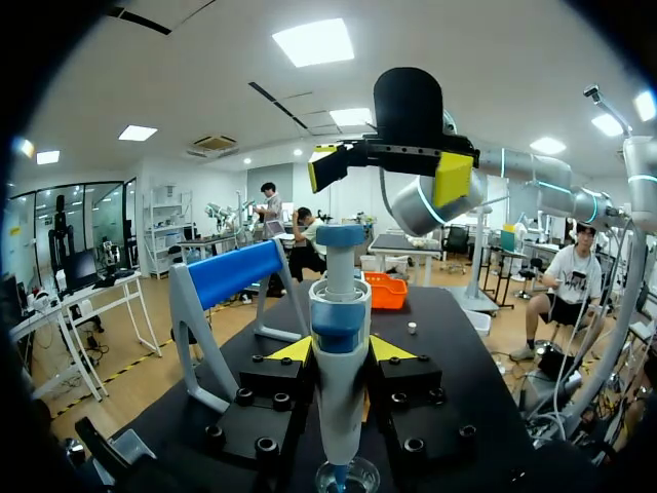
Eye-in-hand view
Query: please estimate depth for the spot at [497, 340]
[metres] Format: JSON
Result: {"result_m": 1.569}
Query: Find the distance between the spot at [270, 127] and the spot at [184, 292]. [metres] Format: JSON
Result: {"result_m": 3.850}
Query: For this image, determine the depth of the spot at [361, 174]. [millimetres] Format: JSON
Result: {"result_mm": 5221}
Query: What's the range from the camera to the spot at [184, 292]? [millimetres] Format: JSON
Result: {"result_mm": 226}
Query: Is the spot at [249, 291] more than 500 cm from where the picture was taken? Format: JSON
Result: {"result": false}
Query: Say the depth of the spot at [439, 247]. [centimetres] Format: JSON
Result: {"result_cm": 210.3}
